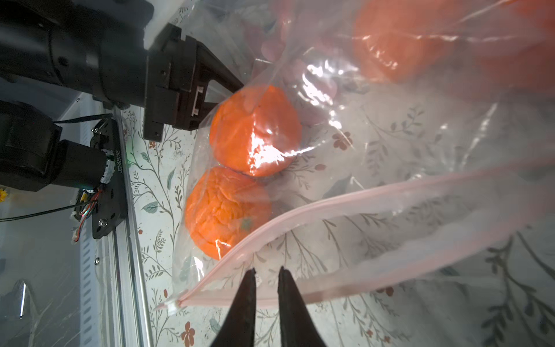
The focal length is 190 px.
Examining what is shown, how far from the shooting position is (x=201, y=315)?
0.190 m

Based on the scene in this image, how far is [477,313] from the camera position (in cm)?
11.2

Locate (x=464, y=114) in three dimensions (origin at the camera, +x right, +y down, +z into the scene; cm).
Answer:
(13.6, -3.6, 13.4)

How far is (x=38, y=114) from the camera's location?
0.241 meters

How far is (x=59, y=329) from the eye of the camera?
0.937ft

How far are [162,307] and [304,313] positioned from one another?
21.8cm

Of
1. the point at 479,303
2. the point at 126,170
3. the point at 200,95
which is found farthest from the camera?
the point at 126,170

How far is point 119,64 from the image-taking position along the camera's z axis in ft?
0.470

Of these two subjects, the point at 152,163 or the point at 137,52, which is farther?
the point at 152,163

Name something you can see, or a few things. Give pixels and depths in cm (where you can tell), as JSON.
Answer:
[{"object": "zip-top bag", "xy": [390, 120], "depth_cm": 15.6}, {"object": "pink zip strip", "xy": [360, 197]}]

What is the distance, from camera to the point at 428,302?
0.122 metres

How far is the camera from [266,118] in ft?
0.471

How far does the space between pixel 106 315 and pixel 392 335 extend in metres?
0.321

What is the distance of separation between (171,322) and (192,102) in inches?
8.24

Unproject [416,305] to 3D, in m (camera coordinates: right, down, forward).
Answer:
(0.095, 0.081, 0.124)

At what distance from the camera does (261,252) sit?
178 mm

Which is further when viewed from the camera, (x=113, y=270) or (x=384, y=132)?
(x=113, y=270)

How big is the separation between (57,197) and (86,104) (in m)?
0.206
